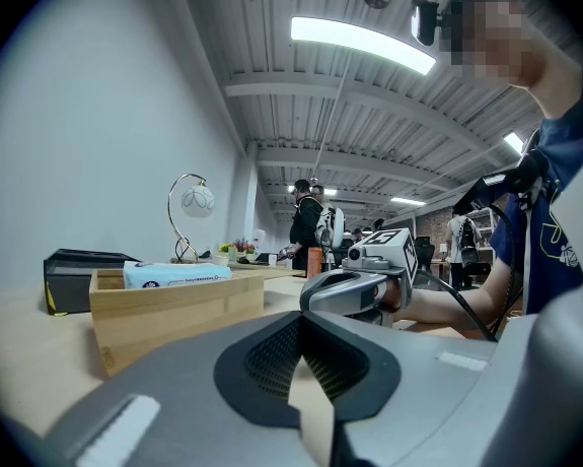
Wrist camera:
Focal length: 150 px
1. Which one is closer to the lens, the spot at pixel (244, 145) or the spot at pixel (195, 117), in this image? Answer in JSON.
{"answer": "spot at pixel (195, 117)"}
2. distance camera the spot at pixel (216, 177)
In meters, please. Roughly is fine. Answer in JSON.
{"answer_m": 2.0}
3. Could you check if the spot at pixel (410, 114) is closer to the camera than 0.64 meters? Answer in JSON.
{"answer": false}
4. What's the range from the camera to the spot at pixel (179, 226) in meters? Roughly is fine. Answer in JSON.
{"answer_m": 1.4}
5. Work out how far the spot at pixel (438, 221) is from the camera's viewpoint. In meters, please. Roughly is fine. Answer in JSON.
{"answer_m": 3.5}
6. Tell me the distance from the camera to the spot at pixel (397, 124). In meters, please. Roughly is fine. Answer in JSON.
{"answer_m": 2.0}
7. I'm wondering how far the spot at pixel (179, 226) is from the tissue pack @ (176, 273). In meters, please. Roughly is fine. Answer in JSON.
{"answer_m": 1.6}
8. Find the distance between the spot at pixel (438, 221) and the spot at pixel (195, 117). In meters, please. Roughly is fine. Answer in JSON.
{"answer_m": 6.0}
